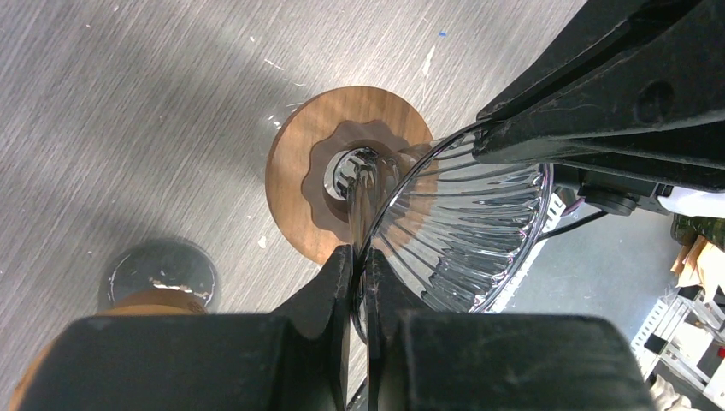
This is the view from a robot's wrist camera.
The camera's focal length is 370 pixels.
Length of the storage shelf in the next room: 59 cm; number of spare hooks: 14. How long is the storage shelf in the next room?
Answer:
59 cm
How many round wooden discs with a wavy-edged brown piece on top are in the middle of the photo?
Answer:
There is one.
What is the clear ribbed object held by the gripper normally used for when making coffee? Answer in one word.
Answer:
Filtering
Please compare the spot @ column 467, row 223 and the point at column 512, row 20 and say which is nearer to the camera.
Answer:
The spot @ column 467, row 223
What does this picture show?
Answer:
A black gripper holds a clear ribbed cone-shaped piece by its rim, next to a round wooden piece on a brushed grey surface.
